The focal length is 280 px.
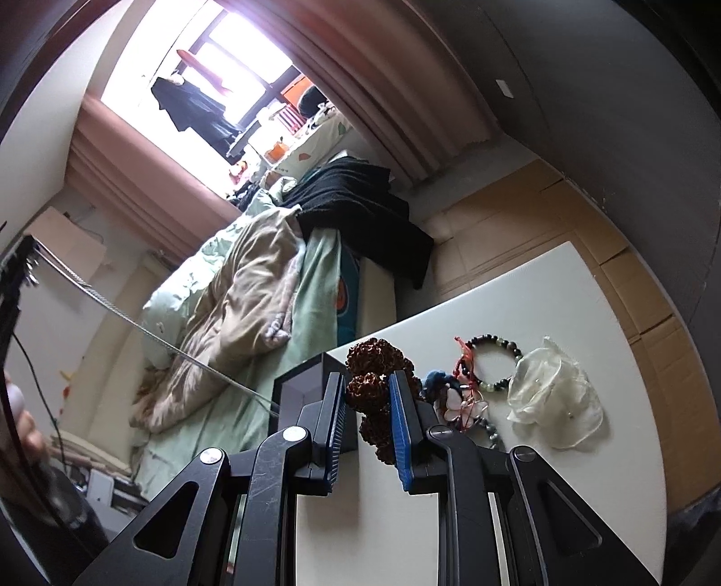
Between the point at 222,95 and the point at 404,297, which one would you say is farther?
the point at 222,95

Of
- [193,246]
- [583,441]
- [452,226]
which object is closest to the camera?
[583,441]

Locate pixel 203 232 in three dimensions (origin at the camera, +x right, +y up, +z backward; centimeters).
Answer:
(-123.0, 59.6, -180.3)

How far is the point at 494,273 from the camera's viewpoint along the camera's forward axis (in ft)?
2.80

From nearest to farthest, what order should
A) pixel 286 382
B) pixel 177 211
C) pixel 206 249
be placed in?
pixel 286 382 → pixel 206 249 → pixel 177 211

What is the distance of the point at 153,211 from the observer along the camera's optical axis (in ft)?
5.25

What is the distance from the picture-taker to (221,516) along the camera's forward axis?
0.156 feet

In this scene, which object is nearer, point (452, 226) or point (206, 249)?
point (452, 226)

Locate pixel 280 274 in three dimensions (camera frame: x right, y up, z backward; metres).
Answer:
(-0.231, 0.098, -0.734)

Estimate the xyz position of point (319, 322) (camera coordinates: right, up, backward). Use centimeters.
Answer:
(-9.6, -2.6, -58.0)

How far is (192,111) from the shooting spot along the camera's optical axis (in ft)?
4.54

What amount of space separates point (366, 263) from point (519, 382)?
730mm

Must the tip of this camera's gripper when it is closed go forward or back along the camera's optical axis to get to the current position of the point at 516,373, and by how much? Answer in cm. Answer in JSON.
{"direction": "forward", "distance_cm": 8.4}

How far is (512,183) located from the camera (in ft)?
3.29

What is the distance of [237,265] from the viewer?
0.83m

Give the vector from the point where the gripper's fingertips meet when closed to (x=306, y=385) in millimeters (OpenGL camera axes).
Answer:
(-83, -69, -247)

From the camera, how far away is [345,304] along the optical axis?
28.51 inches

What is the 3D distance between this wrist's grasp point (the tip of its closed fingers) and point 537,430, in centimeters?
16.4

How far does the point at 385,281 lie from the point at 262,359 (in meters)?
0.51

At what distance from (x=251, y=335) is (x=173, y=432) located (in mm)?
698

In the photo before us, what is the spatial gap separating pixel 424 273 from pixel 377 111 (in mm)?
894

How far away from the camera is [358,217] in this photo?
864 millimetres

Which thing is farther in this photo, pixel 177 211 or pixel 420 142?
pixel 177 211

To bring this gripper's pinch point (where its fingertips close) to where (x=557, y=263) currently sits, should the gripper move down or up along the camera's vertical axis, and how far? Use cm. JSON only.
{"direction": "up", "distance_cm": 8.7}

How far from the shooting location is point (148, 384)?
1.40 meters

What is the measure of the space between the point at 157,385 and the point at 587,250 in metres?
2.21

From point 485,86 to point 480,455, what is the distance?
5.044 ft
